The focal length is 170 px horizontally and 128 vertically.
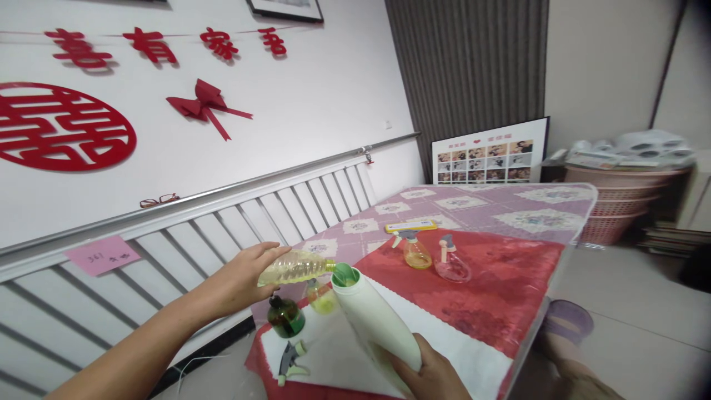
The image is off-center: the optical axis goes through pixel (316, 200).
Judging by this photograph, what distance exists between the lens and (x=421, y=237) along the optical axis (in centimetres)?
72.1

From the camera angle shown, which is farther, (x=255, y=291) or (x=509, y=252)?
(x=509, y=252)

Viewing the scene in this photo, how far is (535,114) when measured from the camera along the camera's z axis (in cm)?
95.9

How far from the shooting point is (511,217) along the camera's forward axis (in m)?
0.70

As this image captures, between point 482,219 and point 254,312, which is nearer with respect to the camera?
point 254,312

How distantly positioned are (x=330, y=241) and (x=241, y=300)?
72.5cm

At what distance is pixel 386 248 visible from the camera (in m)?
0.73

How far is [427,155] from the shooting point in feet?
4.98

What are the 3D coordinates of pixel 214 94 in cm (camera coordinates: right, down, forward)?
(-41.9, -57.9, 71.5)

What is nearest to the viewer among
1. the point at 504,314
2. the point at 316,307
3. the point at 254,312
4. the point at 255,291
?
the point at 255,291

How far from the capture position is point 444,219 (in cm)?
81.6

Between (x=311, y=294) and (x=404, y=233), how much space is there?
1.190ft

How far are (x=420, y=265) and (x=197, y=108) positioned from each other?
1138mm

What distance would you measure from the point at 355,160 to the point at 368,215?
19.21 inches

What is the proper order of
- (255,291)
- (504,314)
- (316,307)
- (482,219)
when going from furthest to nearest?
(482,219), (316,307), (504,314), (255,291)

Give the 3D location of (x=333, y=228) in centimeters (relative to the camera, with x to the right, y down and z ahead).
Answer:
(10.2, 22.2, 106.0)

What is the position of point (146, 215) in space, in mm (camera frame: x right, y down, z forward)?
(-667, 73, 682)

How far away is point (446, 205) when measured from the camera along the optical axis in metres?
0.95

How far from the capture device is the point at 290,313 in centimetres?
48.4

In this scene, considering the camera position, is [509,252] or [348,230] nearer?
[509,252]

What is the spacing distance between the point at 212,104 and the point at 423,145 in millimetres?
1582

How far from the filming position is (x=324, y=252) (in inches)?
32.75

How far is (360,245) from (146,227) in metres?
0.89
